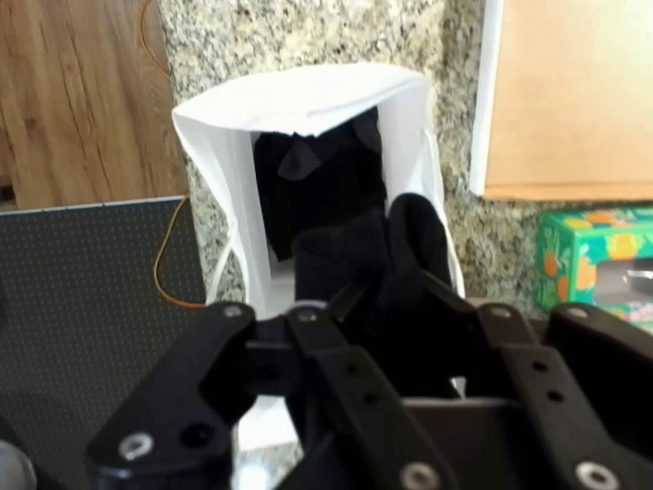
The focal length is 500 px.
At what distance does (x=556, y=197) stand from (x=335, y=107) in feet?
1.47

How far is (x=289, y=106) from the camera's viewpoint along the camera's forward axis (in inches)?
10.69

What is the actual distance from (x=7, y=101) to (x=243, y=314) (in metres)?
1.52

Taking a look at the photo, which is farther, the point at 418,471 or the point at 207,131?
the point at 207,131

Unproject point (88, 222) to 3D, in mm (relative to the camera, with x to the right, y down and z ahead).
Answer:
(-706, -66, 1445)

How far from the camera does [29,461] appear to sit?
1711 mm

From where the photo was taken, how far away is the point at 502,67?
0.58m

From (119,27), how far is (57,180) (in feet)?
1.52

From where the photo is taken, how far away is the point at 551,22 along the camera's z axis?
56.8cm

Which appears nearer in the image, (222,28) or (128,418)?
(128,418)

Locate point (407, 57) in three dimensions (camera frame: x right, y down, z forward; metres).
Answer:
(0.092, -0.214, 0.575)

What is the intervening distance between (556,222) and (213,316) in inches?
22.36

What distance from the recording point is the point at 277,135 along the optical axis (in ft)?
1.90

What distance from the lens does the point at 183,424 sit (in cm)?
8.7

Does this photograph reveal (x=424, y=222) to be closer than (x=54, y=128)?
Yes

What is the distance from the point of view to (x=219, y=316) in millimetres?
120

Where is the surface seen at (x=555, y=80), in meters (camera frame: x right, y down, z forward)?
(0.262, -0.189, 0.589)

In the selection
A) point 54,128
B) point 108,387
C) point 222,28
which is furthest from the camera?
point 108,387

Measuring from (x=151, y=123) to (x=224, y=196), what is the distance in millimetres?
1194

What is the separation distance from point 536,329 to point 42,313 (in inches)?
67.07

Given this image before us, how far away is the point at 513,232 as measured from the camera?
651mm

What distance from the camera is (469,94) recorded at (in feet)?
1.94

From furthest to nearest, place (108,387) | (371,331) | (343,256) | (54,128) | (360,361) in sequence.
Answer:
(108,387) > (54,128) > (343,256) > (371,331) > (360,361)
